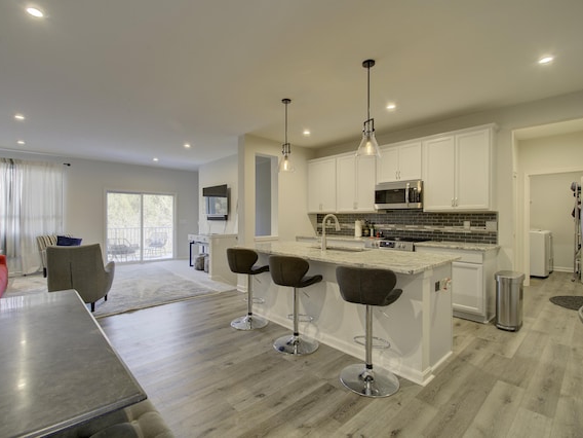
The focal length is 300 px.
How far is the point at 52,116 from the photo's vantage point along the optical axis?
13.6 ft

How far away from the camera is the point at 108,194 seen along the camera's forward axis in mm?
7677

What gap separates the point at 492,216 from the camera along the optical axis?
161 inches

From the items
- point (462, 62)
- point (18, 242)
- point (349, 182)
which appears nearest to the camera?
point (462, 62)

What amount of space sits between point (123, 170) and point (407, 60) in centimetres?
753

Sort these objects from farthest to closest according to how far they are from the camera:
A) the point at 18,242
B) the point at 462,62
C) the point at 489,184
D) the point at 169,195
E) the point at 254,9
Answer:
1. the point at 169,195
2. the point at 18,242
3. the point at 489,184
4. the point at 462,62
5. the point at 254,9

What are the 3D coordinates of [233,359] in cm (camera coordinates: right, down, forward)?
(-53, 127, 271)

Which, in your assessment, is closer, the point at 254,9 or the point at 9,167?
the point at 254,9

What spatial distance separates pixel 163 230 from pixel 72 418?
28.7ft

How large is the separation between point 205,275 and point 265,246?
345 centimetres

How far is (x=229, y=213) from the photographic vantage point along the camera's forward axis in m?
7.13

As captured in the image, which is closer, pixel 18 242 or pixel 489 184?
pixel 489 184

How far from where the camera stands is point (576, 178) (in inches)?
254

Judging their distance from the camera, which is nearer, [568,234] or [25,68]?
[25,68]

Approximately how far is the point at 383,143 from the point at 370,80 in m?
2.13

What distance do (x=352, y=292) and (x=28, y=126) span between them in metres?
5.52

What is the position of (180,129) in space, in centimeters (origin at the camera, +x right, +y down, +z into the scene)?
(-180, -145, 481)

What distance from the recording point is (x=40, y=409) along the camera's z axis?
59cm

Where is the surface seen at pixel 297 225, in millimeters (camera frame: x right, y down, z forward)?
(107, 128, 5780)

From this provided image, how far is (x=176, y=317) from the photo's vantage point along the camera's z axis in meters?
3.78

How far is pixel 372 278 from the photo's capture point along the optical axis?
2.12 meters

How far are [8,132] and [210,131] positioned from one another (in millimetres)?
3354

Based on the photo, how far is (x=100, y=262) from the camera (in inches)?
155
